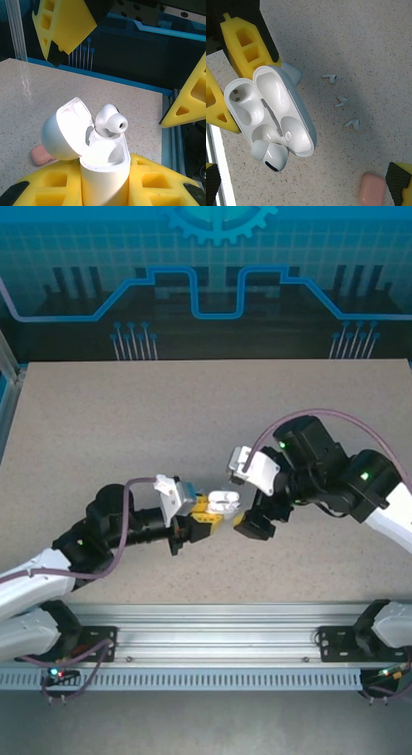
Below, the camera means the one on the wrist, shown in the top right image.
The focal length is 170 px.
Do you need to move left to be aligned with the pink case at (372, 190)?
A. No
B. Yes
A
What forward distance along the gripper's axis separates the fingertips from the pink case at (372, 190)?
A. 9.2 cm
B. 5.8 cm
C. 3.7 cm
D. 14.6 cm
D
